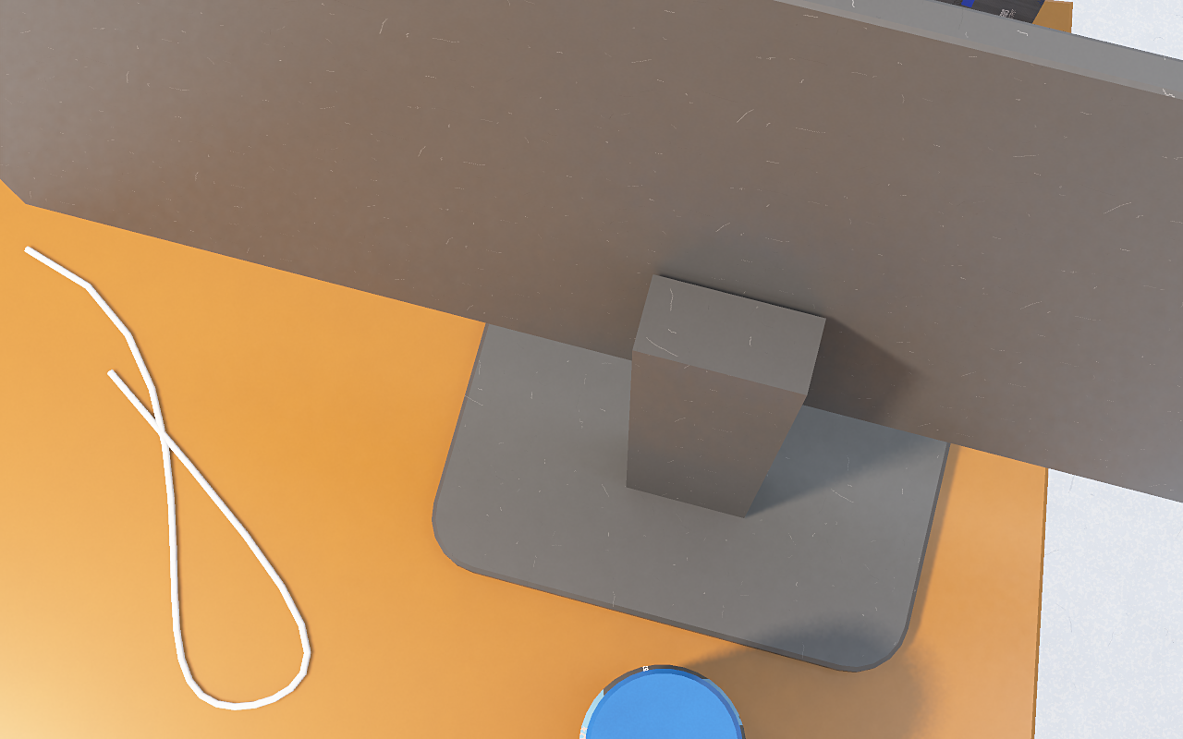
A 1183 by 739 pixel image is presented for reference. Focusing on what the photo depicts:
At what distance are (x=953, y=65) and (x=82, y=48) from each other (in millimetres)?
254

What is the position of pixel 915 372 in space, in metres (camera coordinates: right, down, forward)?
(0.107, 0.001, 0.595)

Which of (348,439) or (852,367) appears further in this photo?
(348,439)

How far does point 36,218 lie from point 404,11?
0.501 meters

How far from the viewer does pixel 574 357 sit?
32.71 inches

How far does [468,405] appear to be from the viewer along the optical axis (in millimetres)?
827

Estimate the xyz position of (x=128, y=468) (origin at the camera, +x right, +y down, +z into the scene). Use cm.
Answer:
(-21.3, 4.6, 83.2)

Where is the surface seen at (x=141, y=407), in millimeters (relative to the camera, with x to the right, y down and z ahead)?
(-208, 18, 835)

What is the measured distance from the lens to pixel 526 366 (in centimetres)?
83.0

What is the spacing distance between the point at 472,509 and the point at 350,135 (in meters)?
0.333

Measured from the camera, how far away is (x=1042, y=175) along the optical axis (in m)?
0.403

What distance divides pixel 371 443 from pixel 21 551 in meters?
0.166

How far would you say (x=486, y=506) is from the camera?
0.816 m

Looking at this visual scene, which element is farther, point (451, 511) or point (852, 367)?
point (451, 511)

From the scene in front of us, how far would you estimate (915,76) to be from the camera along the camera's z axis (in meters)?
0.370

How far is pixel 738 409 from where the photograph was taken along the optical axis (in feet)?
1.955

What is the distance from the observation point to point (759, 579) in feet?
2.650

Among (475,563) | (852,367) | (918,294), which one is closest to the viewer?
(918,294)

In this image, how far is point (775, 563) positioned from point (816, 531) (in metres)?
0.023

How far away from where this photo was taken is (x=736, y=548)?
0.811 m

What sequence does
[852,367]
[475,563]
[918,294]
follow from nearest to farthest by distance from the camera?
[918,294] < [852,367] < [475,563]

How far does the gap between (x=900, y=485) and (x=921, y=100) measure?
0.455m

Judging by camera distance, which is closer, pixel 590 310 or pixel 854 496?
pixel 590 310
